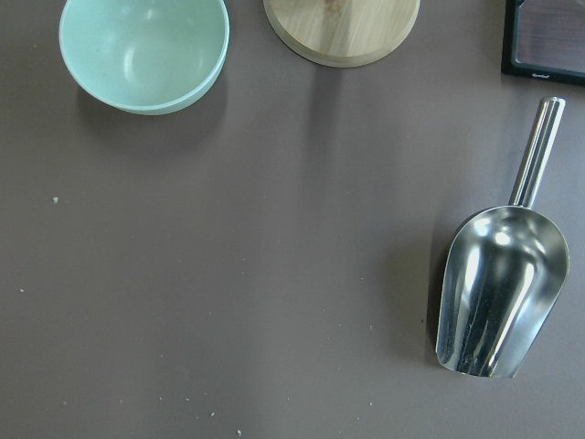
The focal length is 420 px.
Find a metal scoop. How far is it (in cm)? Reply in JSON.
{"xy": [494, 292], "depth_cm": 35.6}
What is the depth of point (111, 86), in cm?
36.3
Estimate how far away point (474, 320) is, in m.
0.357
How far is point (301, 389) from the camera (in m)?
0.361
